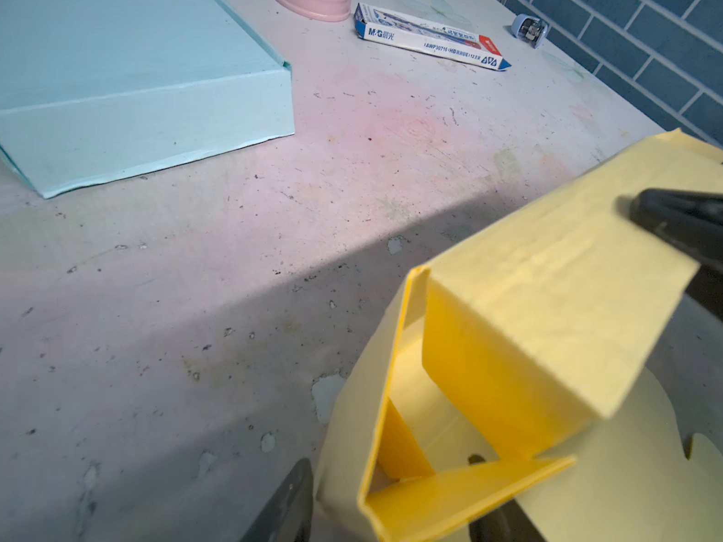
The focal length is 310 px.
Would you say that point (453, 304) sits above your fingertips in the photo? yes
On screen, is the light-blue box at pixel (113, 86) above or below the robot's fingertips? above
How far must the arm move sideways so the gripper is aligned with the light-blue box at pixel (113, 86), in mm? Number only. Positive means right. -136
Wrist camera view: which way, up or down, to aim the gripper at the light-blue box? up
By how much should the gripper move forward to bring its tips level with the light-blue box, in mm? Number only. 124
